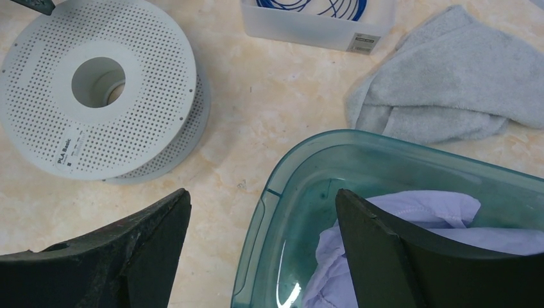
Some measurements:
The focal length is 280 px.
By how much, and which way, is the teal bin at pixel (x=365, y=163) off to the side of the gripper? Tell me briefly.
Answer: 106 mm right, roughly.
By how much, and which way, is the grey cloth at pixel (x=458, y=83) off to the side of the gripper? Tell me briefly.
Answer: 205 mm right, roughly.
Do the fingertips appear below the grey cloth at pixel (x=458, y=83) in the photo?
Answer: Yes.
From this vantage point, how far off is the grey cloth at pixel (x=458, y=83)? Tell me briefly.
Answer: About 296 mm.
